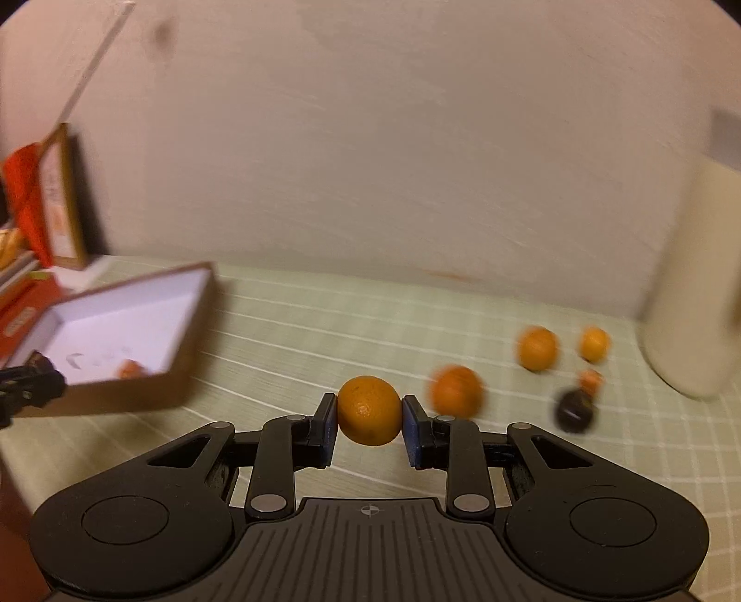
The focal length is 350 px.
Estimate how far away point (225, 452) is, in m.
0.08
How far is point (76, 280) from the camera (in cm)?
52.8
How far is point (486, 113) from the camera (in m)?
0.28
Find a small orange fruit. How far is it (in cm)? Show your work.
Position in the image: (369, 406)
Opposite edges: (369, 375), (369, 445)
Size in pixels = 445 - 375 = 70 px
Real size ≈ 2.7 cm
Depth = focal length · real size / size in pixels = 350 · 2.7 / 70 = 13.5 cm
